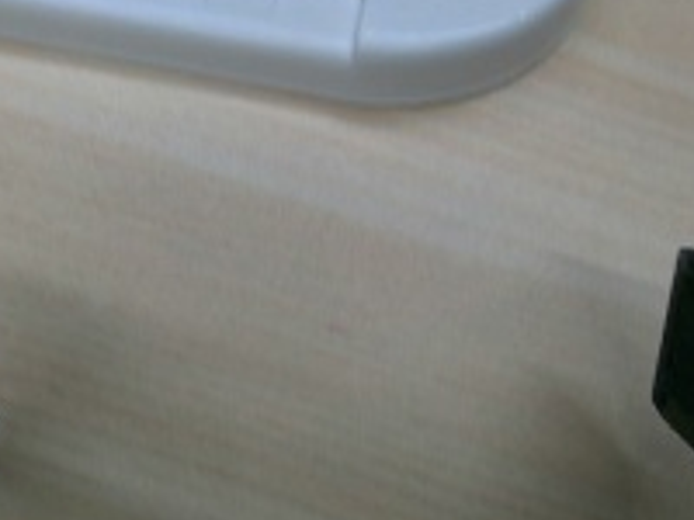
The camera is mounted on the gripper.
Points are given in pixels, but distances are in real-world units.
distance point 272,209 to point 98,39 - 0.041 meters.
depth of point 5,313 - 0.106 meters.
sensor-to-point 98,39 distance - 0.120 meters.
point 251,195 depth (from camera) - 0.118 meters.
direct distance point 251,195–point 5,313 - 0.041 meters.
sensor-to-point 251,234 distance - 0.116 meters.
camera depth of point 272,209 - 0.118 meters.
